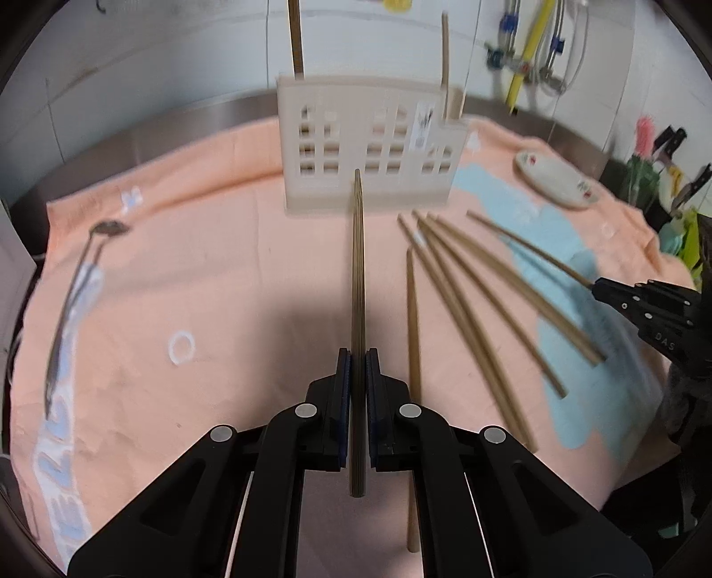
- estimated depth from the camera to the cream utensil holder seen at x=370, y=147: 22.9 cm
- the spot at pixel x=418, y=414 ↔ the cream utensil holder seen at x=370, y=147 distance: 22.8 cm
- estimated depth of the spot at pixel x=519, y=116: 41.5 cm
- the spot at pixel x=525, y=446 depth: 13.8 cm
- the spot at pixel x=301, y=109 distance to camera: 19.1 cm
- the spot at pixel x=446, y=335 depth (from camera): 19.7 cm
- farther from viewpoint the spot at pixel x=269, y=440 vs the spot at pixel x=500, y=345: the spot at pixel x=500, y=345
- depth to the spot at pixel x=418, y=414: 7.4 cm
